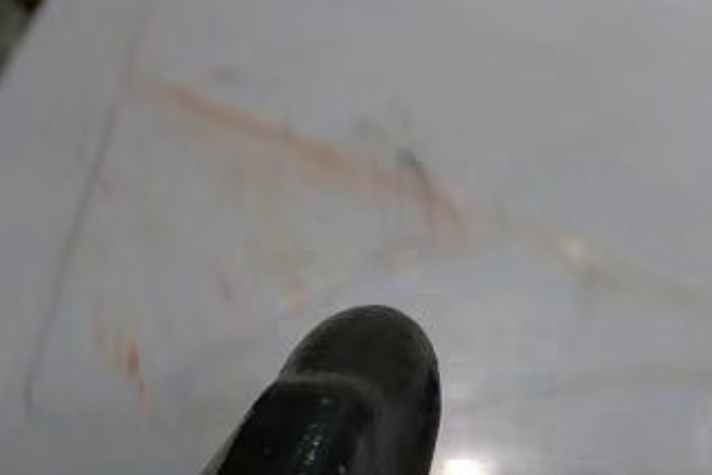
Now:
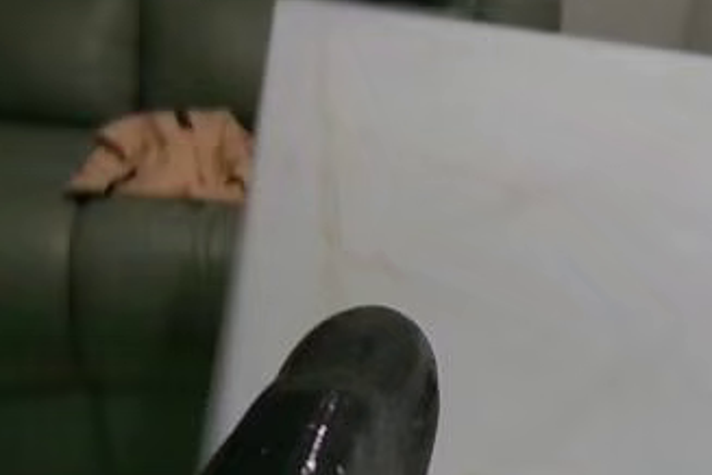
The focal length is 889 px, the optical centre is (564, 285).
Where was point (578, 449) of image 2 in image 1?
[324, 66]
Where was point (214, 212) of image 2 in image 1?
hidden
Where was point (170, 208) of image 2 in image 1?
hidden
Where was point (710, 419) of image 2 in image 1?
[464, 53]
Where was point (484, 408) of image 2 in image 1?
[249, 40]
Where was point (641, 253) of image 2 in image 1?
out of view
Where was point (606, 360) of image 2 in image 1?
[384, 16]
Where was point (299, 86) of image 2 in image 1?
out of view
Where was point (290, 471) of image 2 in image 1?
on the gripper
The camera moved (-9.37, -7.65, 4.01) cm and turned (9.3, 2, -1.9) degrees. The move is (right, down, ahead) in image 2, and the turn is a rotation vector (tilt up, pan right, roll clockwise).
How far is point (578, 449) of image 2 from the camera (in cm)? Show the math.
In image 1: (324, 66)
Lens distortion: small
Without the rotation = (324, 66) rotated by (-9.3, -2, 1.9) degrees = (302, 205)
Disparity in x = 302 - 578 = -276 px
Pixels from centre = 302 - 564 = -262 px
Depth = (focal length * move right - pixels from centre * move ahead) / disparity = (889 * (-9.37) - (-262) * 4.01) / (-276) = (-8329.93 - (-1050.62)) / (-276) = -7279.31 / (-276) = 26.4 cm
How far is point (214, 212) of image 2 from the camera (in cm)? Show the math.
In image 1: hidden, so can't triangulate
Estimated depth ≈ 98.2 cm
